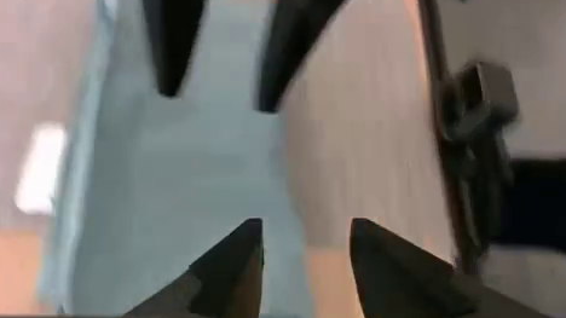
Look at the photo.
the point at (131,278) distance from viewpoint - 7.9 inches
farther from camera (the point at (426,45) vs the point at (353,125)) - the point at (426,45)
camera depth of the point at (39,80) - 9.4 inches
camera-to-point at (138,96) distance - 9.8 inches
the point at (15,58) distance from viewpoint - 9.5 inches
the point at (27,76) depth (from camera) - 9.4 inches
